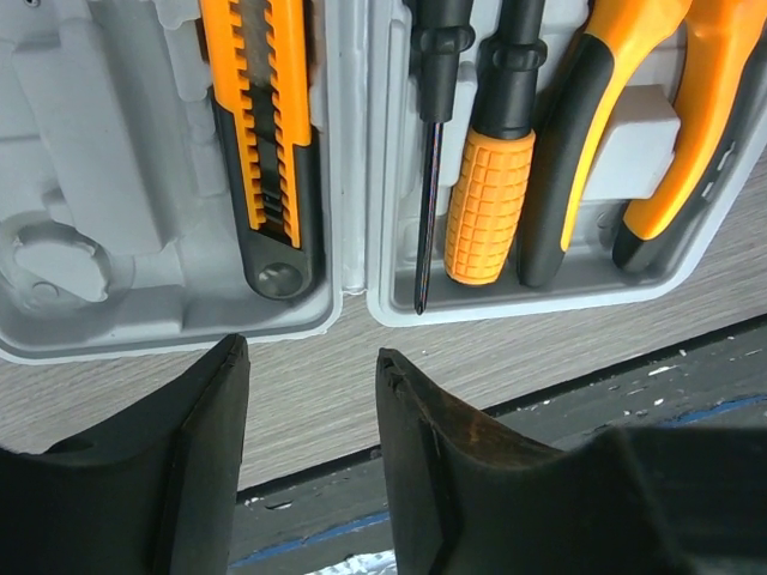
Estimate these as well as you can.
Which direction should a lid resting on the pliers at pixel (629, 26) be shifted in the image to cover the slim screwdriver at pixel (442, 30) instead, right or left?
Answer: Left
If the camera turned away from the pliers at pixel (629, 26) by mistake, from which edge of the view would the pliers at pixel (629, 26) leave, left or right?
Answer: Right
